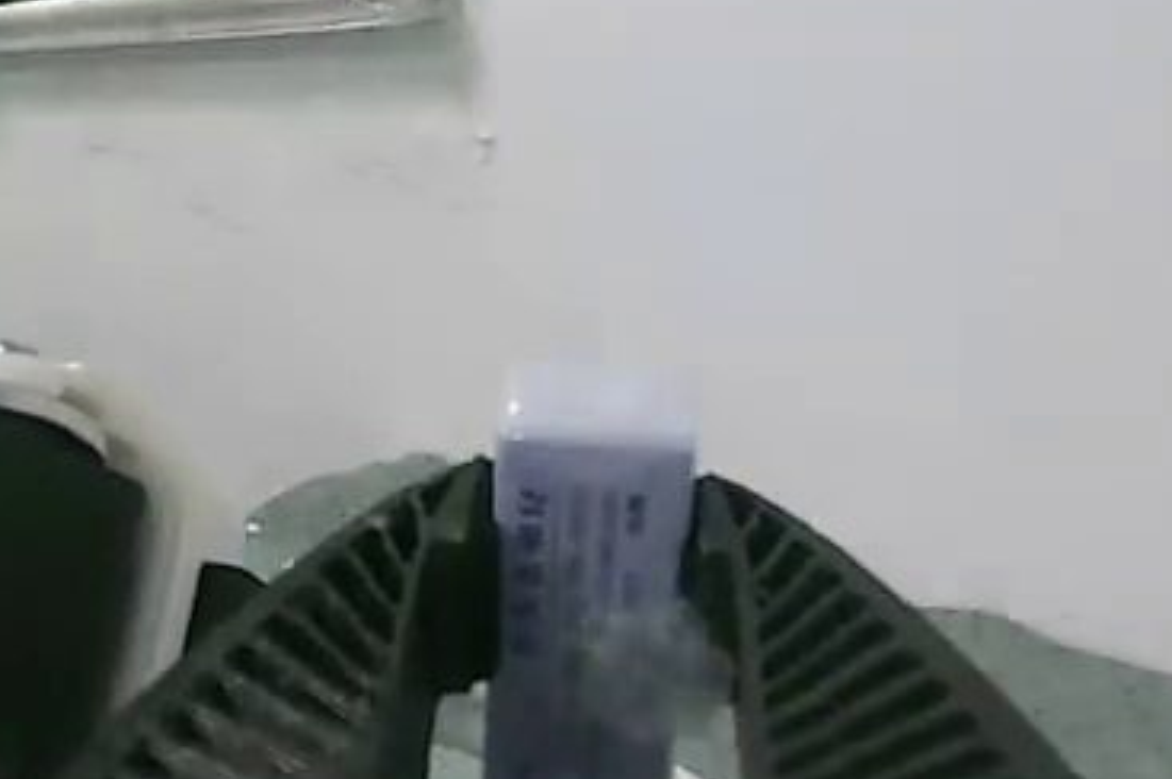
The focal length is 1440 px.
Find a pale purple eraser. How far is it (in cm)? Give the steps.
Pixel: (582, 726)
Endpoints: (496, 676), (675, 684)
Span in the image = sqrt((675 - 496)^2 + (684 - 676)^2) = 179 px
Actual span: about 1.6 cm
Distance = focal length * actual span / span in the image = 1440 * 1.6 / 179 = 12.9 cm
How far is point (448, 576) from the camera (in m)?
0.12
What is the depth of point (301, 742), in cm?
9.1
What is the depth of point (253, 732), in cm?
9.1
